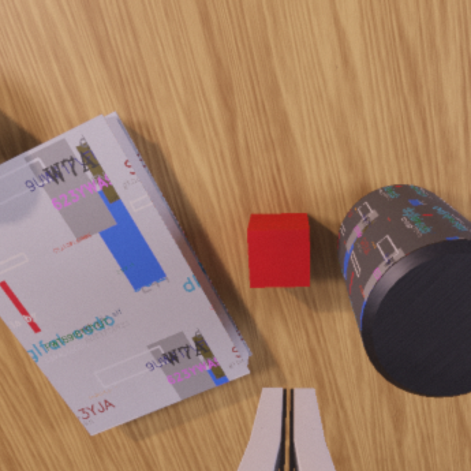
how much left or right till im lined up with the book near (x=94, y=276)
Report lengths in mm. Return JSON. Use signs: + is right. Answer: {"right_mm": -114}
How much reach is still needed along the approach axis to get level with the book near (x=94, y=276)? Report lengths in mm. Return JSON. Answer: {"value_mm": 128}
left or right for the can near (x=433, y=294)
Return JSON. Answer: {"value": "right"}
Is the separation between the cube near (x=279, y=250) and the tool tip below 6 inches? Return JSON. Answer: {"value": true}
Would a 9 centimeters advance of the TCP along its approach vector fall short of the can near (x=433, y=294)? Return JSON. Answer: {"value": false}
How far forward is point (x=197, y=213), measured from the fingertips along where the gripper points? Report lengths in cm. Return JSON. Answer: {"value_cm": 15.0}
